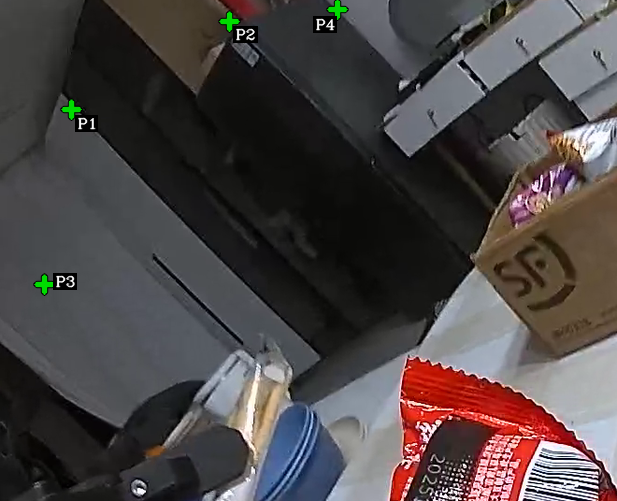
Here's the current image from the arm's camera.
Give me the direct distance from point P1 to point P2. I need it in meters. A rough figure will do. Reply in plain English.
~1.2 meters
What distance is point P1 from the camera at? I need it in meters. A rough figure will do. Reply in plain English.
I'd estimate 3.6 meters.
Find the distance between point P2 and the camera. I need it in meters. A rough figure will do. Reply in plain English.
3.1 meters from the camera.
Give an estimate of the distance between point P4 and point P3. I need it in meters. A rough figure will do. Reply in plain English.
About 2.5 meters.
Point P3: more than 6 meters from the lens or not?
No
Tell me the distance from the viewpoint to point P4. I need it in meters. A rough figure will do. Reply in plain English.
The depth is 2.9 meters.
